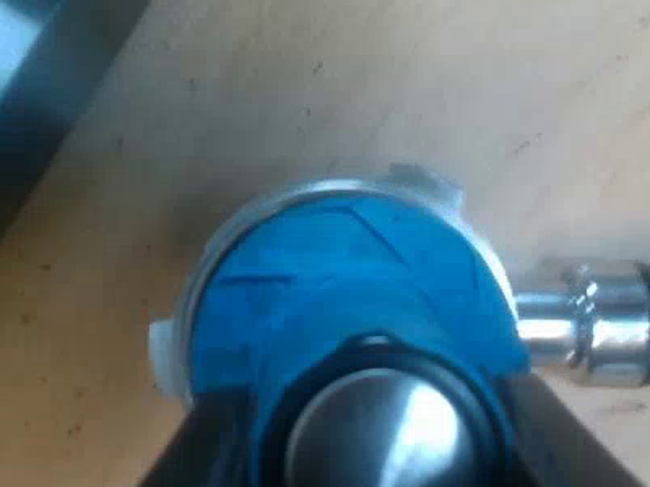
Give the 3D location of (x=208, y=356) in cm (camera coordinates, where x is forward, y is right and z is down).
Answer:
(13.9, -1.6, 1.6)

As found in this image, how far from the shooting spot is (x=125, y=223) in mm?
203

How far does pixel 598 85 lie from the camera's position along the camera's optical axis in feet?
0.71

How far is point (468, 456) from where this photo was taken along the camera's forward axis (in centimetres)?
9.6

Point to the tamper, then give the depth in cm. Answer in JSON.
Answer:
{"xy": [343, 291], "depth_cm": 12.9}

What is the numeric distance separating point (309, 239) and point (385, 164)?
0.07m

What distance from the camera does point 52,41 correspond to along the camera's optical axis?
6.27 inches

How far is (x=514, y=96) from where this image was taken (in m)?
0.21

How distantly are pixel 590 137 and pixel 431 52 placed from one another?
0.131 ft

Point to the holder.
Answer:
[325,192]

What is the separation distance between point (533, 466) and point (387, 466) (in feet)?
0.05

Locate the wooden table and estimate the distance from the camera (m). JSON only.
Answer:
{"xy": [572, 17], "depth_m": 0.218}

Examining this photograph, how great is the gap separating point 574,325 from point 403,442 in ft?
0.34

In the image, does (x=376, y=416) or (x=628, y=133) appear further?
(x=628, y=133)

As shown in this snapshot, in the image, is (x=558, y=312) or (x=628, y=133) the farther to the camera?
(x=628, y=133)

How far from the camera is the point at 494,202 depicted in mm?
214

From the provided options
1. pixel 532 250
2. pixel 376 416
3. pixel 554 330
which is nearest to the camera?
pixel 376 416

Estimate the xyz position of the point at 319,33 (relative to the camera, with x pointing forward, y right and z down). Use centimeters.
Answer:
(21.0, -0.1, -4.5)

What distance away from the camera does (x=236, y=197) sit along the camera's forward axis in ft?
0.68

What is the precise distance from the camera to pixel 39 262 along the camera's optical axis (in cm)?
20.1
